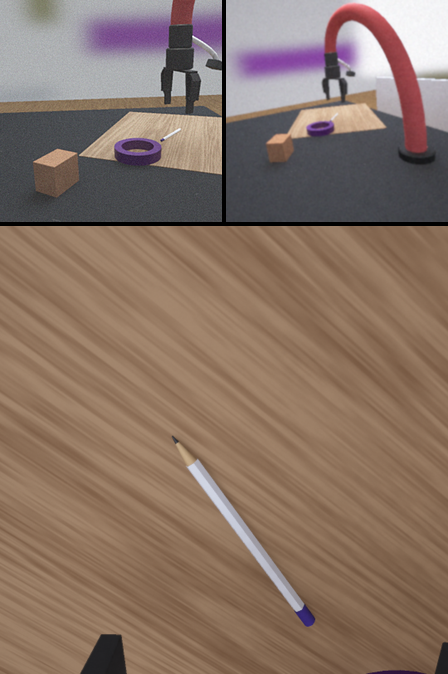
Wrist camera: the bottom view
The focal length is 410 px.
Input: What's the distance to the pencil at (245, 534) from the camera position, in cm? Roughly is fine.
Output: Estimated at 20 cm.
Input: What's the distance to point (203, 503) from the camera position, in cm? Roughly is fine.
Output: Estimated at 21 cm.
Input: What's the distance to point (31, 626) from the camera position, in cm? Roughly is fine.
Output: Estimated at 25 cm.
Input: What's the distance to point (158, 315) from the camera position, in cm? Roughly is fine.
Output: Estimated at 18 cm.
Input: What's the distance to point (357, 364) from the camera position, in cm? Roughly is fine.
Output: Estimated at 17 cm.
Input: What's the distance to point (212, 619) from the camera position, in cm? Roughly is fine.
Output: Estimated at 24 cm.
